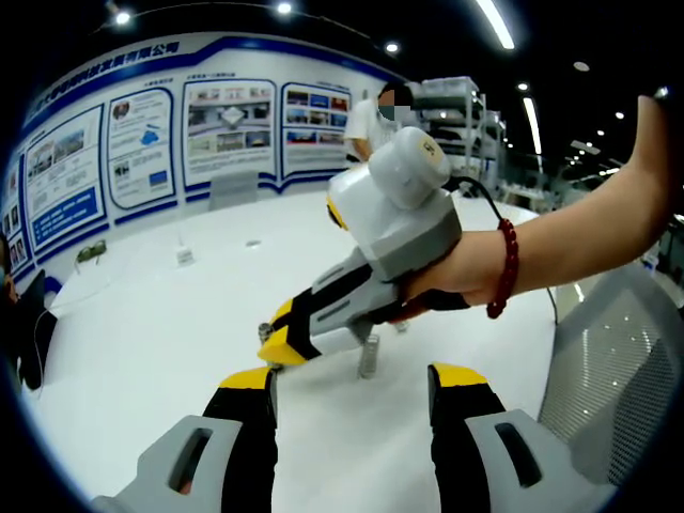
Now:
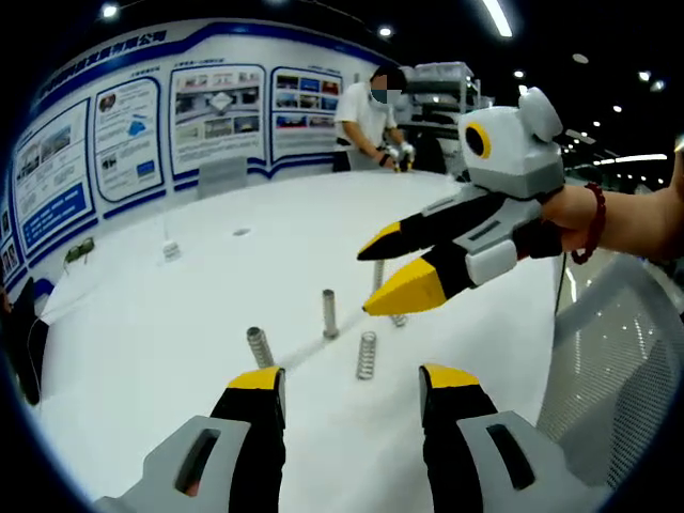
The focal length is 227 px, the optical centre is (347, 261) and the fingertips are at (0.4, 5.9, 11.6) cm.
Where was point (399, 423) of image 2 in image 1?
[400, 422]
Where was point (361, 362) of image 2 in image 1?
[364, 363]
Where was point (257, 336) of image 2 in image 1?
[267, 330]
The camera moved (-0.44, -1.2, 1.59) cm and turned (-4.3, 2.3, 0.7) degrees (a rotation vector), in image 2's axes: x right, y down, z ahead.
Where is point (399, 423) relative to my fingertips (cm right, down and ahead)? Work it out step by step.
Same point in image 1: (400, 422)
Lens distortion: too large to triangulate
Depth ≈ 14.5 cm
Right of the camera ≈ 4.1 cm
Down from the camera ≈ 13.0 cm
Offset = (right, down, depth) − fingertips = (4.1, 13.0, 14.5) − (0.4, 5.9, 11.6) = (3.7, 7.1, 2.9) cm
Between the fingers? no
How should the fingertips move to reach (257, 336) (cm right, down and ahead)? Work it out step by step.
Same point in image 1: (267, 330)
Lens distortion: small
Corrected for the turn = (267, 330) rotated by (4.3, -2.3, -0.7) degrees = (259, 314)
Shift in y = 314 − 336 = -22 px
Pixels from centre = 314 − 261 = 53 px
Depth = (focal length × move down − pixels from centre × move ahead) ÷ shift = (227 × (-1.2) − 53 × 1.59) ÷ (-22) = (-272.4 − 84.27) ÷ (-22) = -356.67 ÷ (-22) = 16.2 cm
Right of the camera ≈ -7.2 cm
Down from the camera ≈ 5.9 cm
Offset = (right, down, depth) − fingertips = (-7.2, 5.9, 16.2) − (0.4, 5.9, 11.6) = (-7.6, 0.0, 4.6) cm
Between the fingers? no
